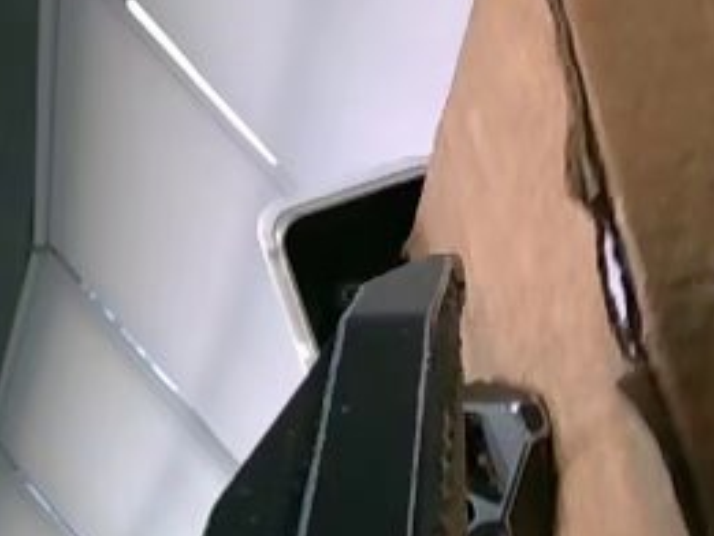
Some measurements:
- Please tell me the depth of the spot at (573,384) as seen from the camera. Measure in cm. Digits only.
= 11.7
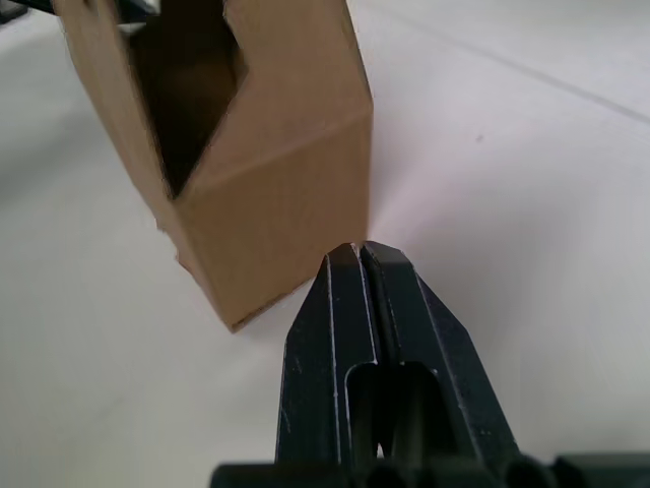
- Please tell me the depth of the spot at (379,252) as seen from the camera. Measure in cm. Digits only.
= 8.8
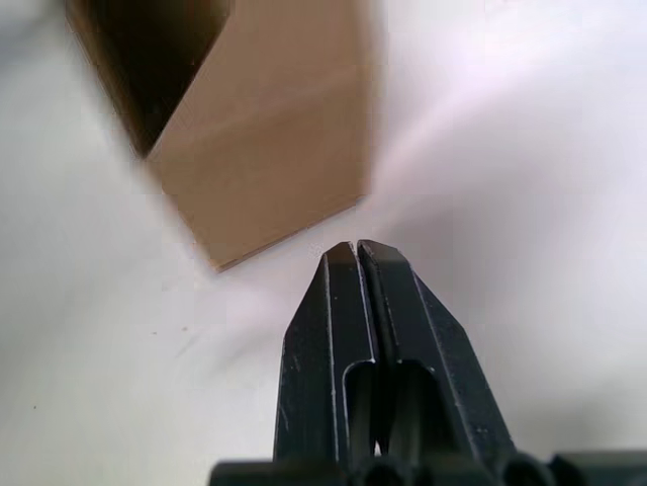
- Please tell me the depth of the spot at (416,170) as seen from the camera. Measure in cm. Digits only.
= 15.9
